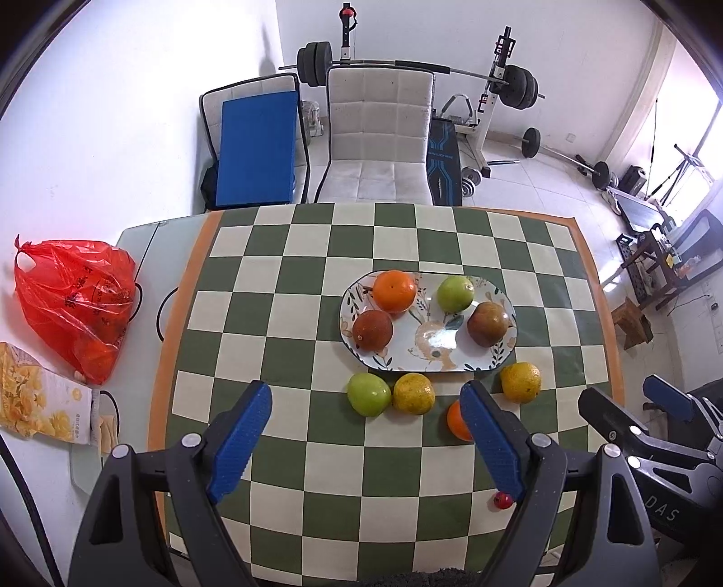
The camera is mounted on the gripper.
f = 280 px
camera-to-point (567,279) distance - 455 millimetres
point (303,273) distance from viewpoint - 453 millimetres
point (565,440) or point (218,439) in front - Point (218,439)
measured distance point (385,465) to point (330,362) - 167 millimetres
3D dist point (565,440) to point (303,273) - 530 millimetres
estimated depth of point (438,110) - 1664 millimetres
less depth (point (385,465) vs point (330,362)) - Point (385,465)
